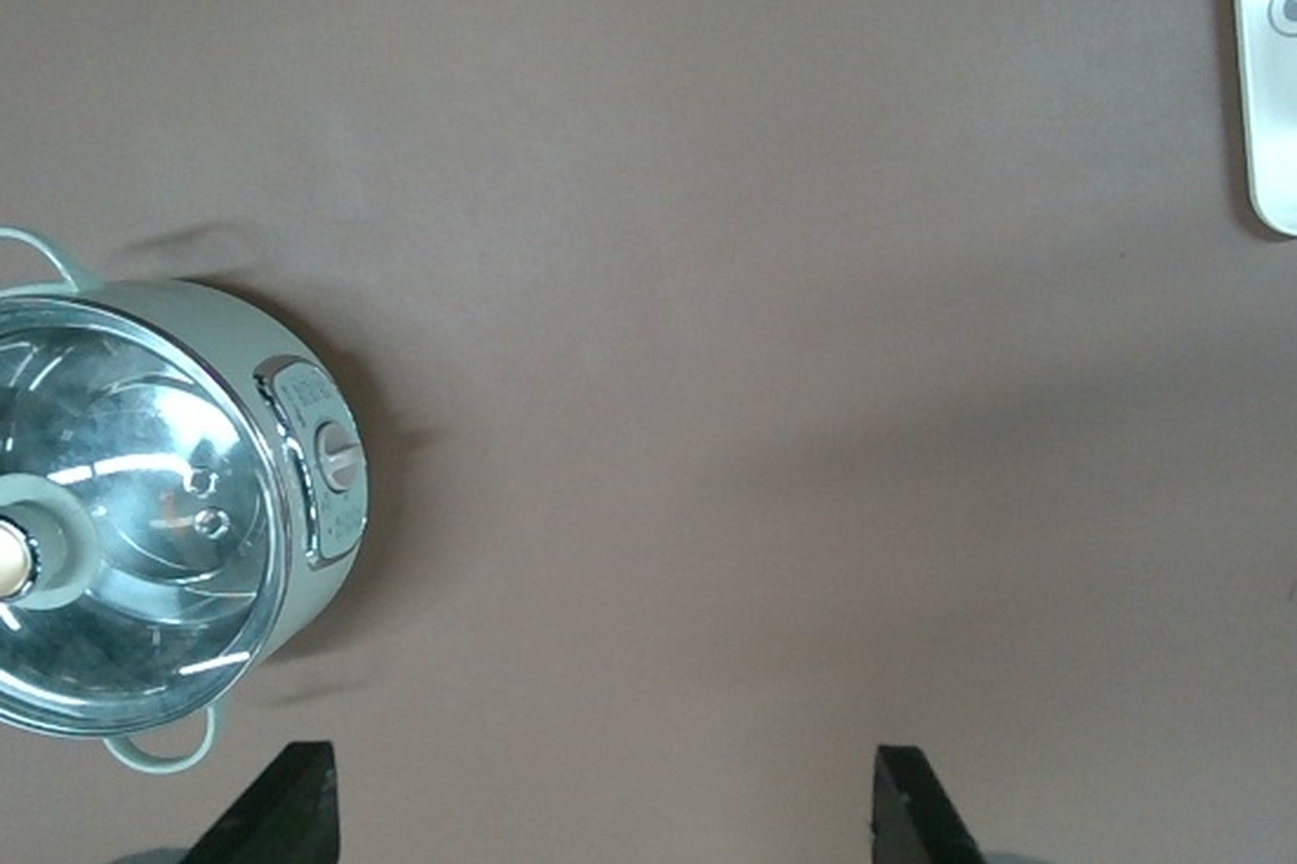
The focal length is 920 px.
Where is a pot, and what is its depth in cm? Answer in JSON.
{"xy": [132, 464], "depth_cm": 51.7}
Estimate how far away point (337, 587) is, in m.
0.57
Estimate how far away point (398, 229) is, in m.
0.57
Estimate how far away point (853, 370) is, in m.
0.58
